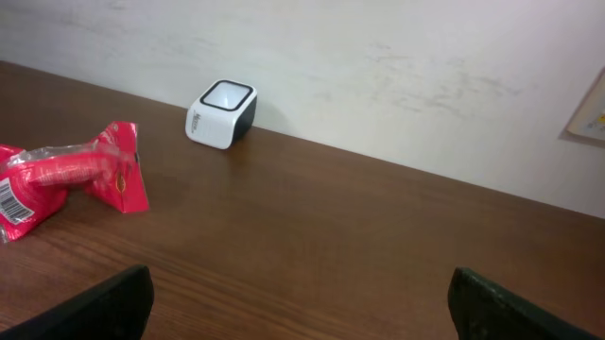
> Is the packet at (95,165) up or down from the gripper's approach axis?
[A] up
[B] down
B
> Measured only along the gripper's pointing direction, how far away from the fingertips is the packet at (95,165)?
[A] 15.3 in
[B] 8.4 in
B
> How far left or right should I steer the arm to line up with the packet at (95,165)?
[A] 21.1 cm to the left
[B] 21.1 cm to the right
A
